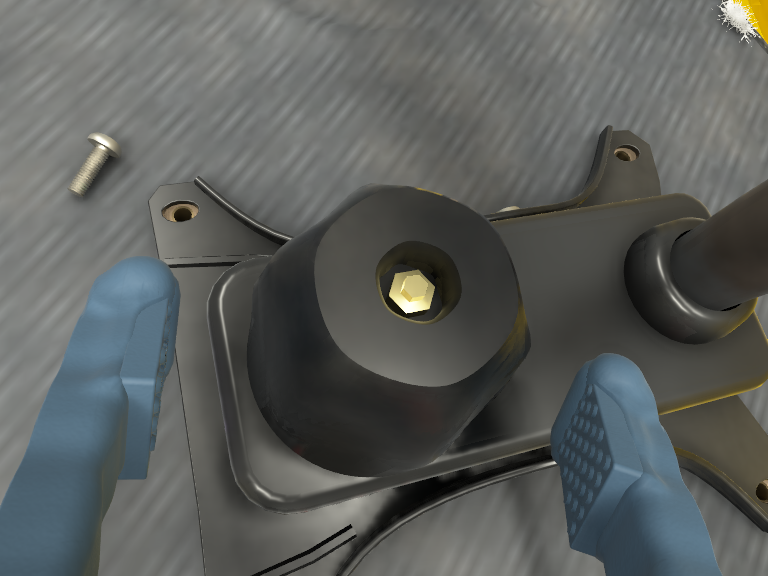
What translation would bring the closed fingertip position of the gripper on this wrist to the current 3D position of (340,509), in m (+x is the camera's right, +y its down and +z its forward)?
(-0.013, 0.056, 0.055)

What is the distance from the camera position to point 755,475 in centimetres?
22.2

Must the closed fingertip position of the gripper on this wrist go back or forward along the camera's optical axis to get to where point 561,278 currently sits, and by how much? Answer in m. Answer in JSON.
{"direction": "forward", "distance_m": 0.051}

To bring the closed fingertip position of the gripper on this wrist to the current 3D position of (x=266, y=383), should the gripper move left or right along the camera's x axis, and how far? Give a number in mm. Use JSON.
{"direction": "left", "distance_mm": 25}

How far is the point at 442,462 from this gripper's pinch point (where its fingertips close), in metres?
0.044

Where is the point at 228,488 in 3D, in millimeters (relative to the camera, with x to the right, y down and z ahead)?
(-50, 65, 186)

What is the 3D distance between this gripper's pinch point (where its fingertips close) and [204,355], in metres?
0.088

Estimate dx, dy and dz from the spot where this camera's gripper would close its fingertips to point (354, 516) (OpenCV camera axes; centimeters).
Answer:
(-0.8, 5.9, 5.5)

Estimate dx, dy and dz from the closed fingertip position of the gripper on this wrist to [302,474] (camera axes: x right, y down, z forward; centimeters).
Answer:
(-2.0, 3.2, 1.6)

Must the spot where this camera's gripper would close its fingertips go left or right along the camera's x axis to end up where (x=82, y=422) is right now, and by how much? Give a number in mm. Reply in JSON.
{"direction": "left", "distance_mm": 42}

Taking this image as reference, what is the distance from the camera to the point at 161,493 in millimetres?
185

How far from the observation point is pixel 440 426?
0.358ft

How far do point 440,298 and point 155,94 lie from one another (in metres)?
0.175

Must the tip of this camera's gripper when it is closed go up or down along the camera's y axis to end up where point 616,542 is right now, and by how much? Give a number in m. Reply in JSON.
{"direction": "down", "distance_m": 0.028}

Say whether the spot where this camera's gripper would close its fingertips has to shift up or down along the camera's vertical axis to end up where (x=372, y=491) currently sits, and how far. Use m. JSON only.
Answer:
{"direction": "down", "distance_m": 0.038}

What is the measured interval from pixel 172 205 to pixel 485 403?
0.146 metres

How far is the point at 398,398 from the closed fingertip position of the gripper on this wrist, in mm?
31

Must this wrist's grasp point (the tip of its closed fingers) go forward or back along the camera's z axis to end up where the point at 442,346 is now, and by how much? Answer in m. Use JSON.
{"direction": "back", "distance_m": 0.030}

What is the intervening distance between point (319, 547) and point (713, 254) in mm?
148

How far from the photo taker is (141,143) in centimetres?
22.5
